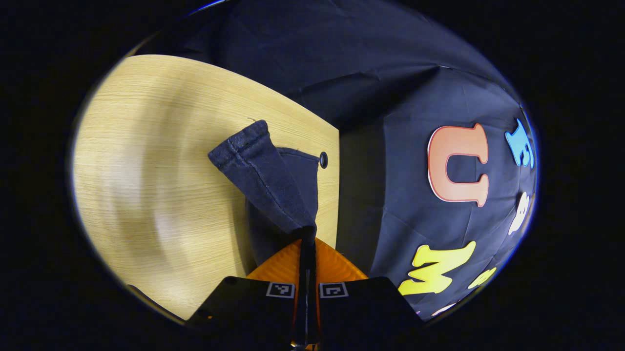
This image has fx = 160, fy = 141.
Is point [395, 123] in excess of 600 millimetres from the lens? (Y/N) N
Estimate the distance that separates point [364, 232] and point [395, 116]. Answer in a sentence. The distance is about 457 millimetres.
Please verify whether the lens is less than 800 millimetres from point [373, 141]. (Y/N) Y
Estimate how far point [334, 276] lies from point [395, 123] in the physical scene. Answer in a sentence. That's roughly 514 millimetres.
